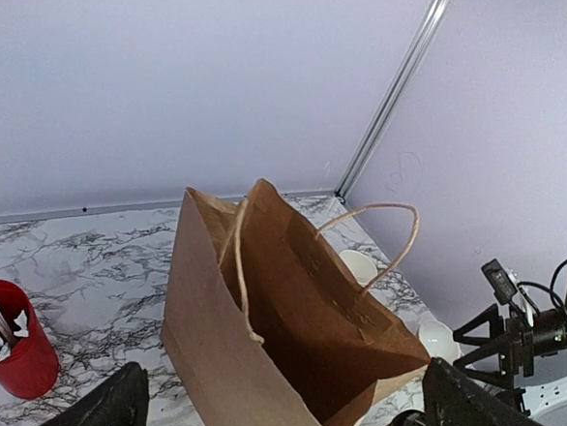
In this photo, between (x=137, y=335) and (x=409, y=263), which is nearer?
(x=137, y=335)

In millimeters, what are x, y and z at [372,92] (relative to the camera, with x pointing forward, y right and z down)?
(833, 243, -330)

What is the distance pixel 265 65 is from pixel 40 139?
47.7cm

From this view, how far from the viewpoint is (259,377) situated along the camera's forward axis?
0.221 m

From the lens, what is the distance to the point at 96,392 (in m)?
0.070

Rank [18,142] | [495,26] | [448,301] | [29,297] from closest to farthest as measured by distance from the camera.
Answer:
[29,297]
[18,142]
[495,26]
[448,301]

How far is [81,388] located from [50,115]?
0.464 metres

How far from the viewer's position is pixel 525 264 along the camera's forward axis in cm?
60.1

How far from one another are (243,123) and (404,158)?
0.459 m

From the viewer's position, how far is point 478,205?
0.697 m

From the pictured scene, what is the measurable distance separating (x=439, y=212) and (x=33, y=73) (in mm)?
944

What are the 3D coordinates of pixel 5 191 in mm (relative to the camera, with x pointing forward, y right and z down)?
(500, -568, -44)

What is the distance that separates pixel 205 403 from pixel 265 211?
0.831 feet

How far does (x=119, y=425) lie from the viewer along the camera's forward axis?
75 mm

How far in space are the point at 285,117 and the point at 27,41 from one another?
577 mm

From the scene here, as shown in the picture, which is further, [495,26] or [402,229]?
[402,229]

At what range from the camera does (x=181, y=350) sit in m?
0.394

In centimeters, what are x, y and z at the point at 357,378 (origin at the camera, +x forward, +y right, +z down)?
(30.1, 7.6, 16.9)

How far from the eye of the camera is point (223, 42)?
21.87 inches

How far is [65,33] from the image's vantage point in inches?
15.60

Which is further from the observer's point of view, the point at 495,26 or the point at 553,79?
the point at 495,26

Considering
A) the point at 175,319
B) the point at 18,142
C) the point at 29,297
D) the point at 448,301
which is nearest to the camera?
the point at 175,319

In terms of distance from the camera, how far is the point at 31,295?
0.431 meters
